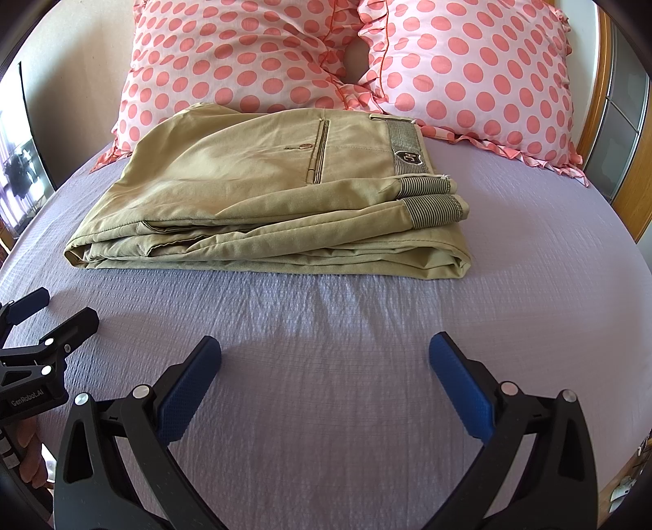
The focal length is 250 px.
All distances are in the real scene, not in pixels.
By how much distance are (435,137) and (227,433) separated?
0.357 m

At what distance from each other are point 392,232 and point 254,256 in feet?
0.234

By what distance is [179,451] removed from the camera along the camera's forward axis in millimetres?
75

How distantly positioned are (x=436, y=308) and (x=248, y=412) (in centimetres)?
10.4

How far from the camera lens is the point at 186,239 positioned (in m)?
0.123

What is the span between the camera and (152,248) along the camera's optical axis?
11.7cm

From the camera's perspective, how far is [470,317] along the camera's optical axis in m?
0.118

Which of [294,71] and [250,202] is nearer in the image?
[250,202]

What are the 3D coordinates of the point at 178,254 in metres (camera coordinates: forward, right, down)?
(0.120, -0.080, -0.006)

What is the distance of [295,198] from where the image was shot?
128 millimetres

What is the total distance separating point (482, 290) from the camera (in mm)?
128

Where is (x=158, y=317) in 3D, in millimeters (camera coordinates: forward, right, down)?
(118, -96, 30)

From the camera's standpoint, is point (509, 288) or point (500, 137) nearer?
point (509, 288)

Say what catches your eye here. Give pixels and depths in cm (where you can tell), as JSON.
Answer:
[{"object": "khaki pants", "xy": [277, 204], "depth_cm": 12.7}, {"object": "polka-dot pillows", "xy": [253, 53]}, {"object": "lilac bedspread", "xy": [326, 326], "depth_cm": 11.7}]

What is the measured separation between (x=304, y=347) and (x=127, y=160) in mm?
410

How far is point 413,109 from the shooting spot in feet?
0.879

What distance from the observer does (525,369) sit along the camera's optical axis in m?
0.094
